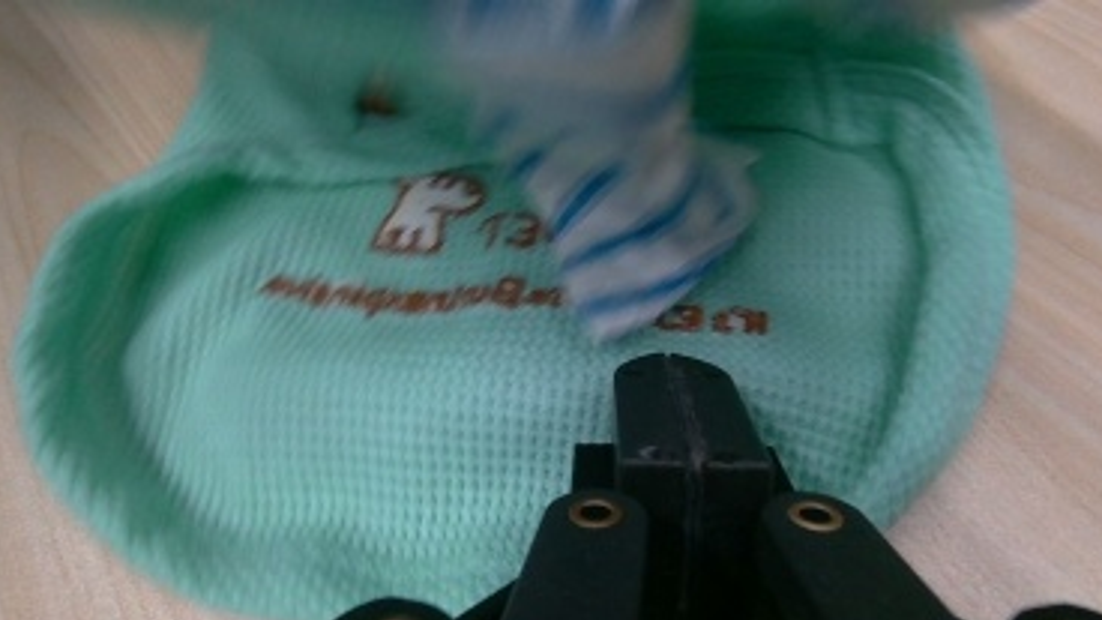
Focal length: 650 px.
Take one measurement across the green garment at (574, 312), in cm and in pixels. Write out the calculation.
Real span ≈ 15.8 cm
Endpoints: (25, 312), (1004, 312)
Span in pixels = 1004 - 25 = 979 px
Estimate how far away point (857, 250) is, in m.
0.104
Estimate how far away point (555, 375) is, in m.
0.095
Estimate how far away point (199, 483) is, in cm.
9.6
